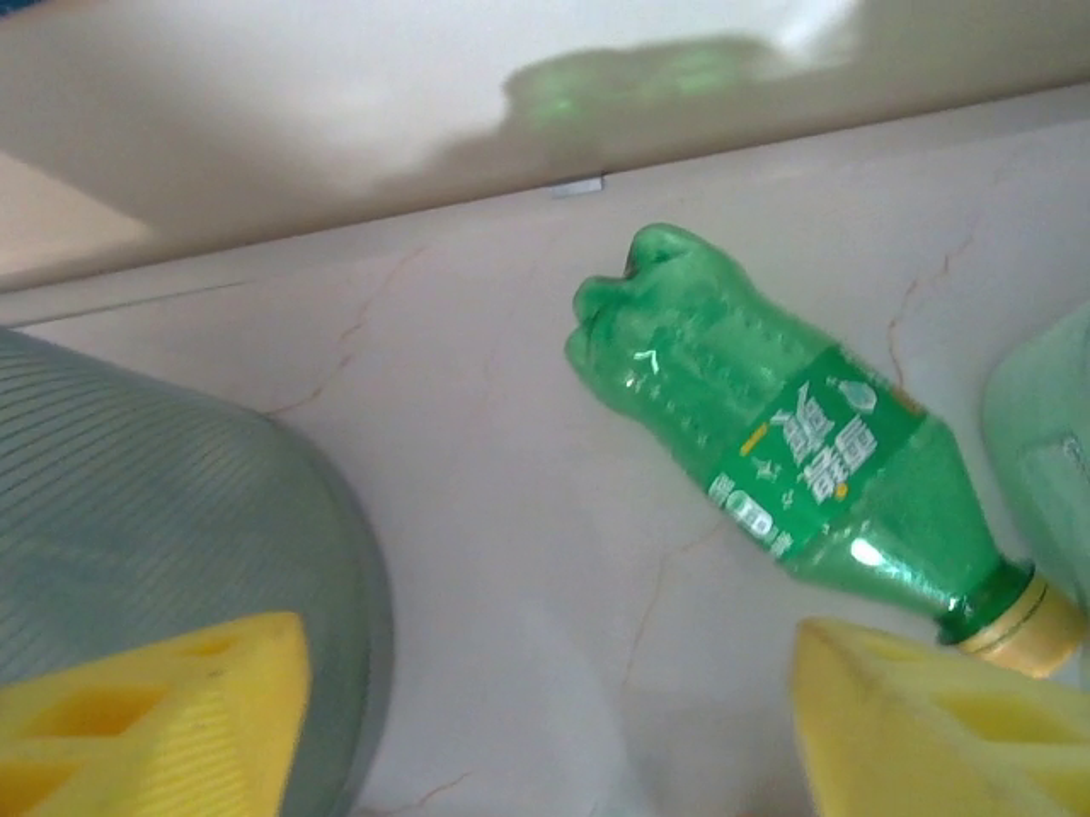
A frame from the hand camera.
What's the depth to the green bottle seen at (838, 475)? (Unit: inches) around 6.7 in
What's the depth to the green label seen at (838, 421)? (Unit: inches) around 6.8 in
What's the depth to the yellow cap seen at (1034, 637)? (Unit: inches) around 6.5 in
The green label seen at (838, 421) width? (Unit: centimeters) around 3.2 cm
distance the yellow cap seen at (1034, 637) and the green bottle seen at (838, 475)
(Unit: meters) around 0.062 m
